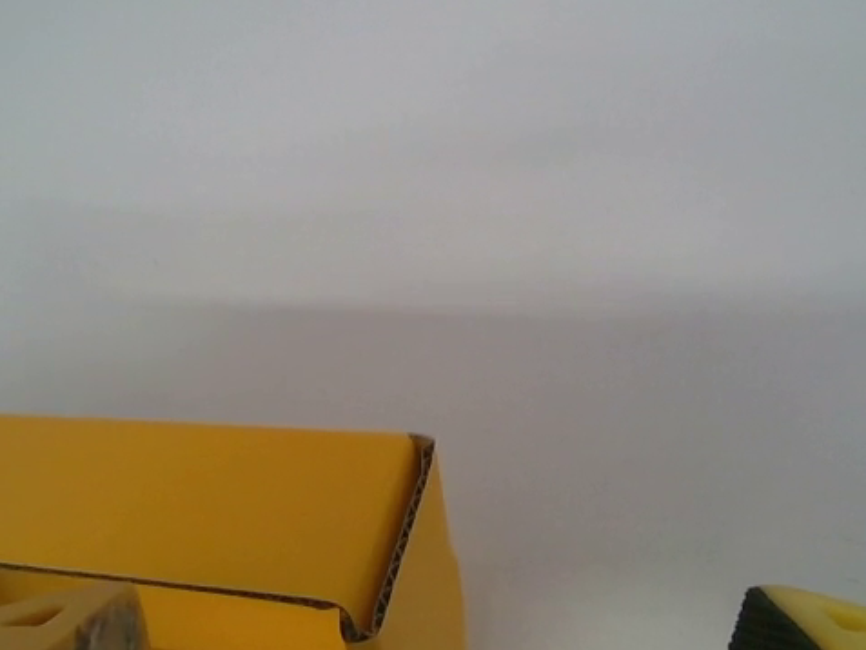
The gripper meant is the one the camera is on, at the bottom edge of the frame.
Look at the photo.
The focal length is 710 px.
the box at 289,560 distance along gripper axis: 18 mm
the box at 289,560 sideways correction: 24 mm left
